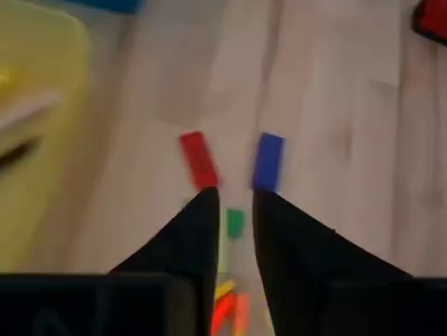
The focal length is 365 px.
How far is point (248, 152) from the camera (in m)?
0.312
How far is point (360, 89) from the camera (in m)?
0.357
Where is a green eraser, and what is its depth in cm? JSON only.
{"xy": [235, 224], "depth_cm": 28.5}
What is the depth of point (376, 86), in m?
0.362
